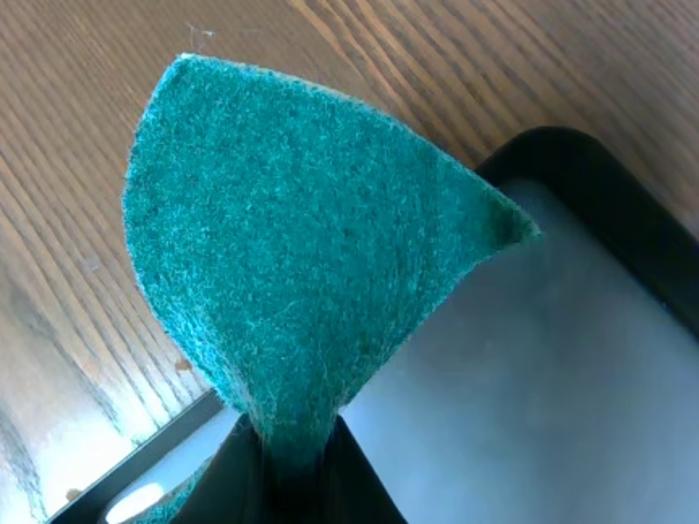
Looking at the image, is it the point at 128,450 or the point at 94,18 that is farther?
the point at 94,18

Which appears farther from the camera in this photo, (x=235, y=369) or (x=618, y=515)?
(x=618, y=515)

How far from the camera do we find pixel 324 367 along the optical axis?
81mm

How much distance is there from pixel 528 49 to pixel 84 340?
0.244 m

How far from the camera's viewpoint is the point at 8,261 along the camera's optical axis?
0.751ft

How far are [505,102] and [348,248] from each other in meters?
0.193

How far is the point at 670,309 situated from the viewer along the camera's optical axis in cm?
23.4

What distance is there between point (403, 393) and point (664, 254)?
11.5cm

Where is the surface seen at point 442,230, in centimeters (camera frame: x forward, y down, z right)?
(8.9, -0.5, 1.5)

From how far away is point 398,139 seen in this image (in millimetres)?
90

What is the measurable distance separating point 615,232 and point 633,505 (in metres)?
0.110

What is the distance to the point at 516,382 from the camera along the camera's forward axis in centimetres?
22.9

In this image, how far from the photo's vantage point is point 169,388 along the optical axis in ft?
0.738

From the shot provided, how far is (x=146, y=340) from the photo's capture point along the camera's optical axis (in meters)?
0.227

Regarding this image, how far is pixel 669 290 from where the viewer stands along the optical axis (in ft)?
0.755

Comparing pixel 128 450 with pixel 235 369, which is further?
pixel 128 450

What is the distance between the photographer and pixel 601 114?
0.250 m

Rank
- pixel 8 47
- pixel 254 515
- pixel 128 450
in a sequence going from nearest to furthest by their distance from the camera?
pixel 254 515, pixel 128 450, pixel 8 47

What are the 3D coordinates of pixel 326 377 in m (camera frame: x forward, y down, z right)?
(0.081, 0.018, -0.004)

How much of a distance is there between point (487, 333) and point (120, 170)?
181mm

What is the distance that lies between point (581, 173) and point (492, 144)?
0.141ft

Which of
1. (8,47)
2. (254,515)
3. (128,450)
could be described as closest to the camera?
(254,515)

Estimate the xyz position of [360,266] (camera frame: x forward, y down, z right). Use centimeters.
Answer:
(8.4, 0.1, 0.1)
